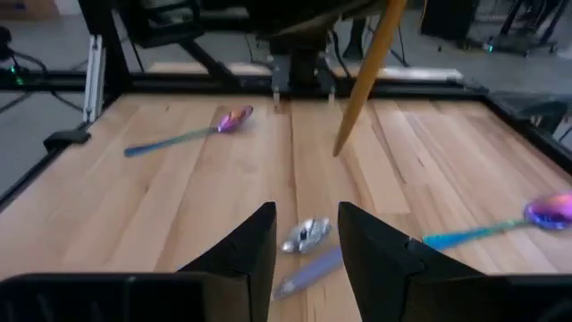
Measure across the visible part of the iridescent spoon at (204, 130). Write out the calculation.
True span ≈ 19.7 cm
Edge pixels: (130, 157), (251, 114)
Apparent span = √((251 - 130)² + (157 - 114)²) = 128 px
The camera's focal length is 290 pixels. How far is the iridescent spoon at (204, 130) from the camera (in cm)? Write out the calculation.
Distance = focal length × true span / apparent span = 290 × 19.7 / 128 = 44.6 cm
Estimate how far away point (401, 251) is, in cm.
6.8
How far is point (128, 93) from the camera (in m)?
0.58
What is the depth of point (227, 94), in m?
0.59
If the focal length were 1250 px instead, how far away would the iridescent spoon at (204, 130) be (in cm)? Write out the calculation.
Distance = focal length × true span / apparent span = 1250 × 19.7 / 128 = 192.4 cm
